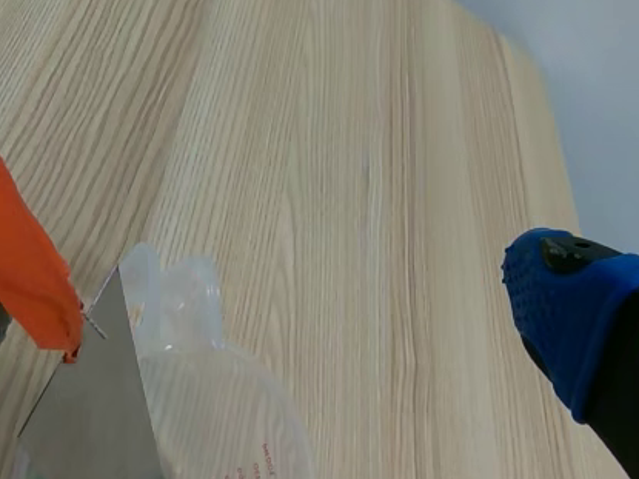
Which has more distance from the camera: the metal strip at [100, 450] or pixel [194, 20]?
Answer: Pixel [194, 20].
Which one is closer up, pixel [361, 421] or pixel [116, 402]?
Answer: Pixel [116, 402].
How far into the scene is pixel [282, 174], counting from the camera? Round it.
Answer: 38 cm.
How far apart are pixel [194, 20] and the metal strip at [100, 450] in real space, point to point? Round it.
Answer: 32 cm.
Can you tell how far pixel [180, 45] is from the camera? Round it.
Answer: 39 cm.
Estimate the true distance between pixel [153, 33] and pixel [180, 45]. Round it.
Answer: 2 cm.
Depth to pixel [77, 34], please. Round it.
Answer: 35 cm.
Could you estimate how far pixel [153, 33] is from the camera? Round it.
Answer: 38 cm.
